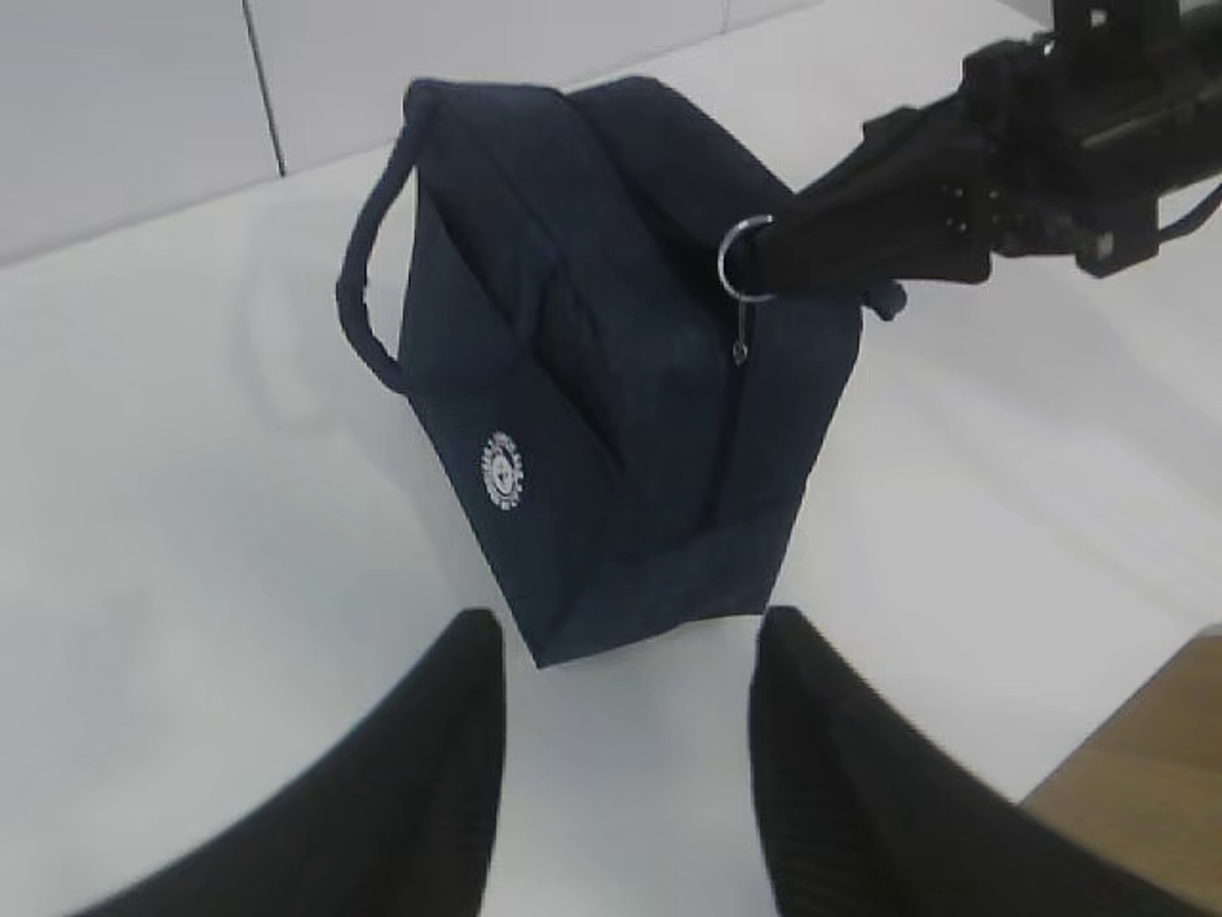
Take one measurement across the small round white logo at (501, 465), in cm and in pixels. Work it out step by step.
Physical span: about 3.3 cm
Edges: (497, 432), (508, 509)
Span in the image = sqrt((508 - 497)^2 + (509 - 432)^2) = 78 px
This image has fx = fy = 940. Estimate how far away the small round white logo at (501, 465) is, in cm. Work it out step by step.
Distance from the camera = focal length * physical span / span in the image = 940 * 3.3 / 78 = 39.8 cm
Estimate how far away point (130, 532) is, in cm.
46.5
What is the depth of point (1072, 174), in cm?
27.2
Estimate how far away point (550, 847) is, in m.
0.390
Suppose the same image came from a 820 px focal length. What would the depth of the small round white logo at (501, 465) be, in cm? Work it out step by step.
Distance from the camera = focal length * physical span / span in the image = 820 * 3.3 / 78 = 34.7 cm
